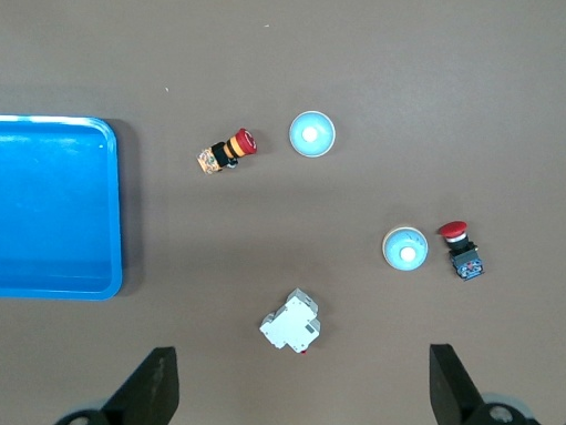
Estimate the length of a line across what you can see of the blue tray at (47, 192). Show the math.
Actual size ≈ 25.8 cm
Opposite edges: (48, 117), (48, 297)
Size in the image = 297 − 117 = 180 px
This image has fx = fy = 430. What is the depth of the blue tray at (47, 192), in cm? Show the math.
Depth = focal length × actual size / size in the image = 430 × 25.8 / 180 = 61.6 cm
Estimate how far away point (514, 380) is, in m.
0.65
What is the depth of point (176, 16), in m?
0.59
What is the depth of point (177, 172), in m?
0.62
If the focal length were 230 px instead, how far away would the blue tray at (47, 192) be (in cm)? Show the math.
Depth = focal length × actual size / size in the image = 230 × 25.8 / 180 = 33.0 cm
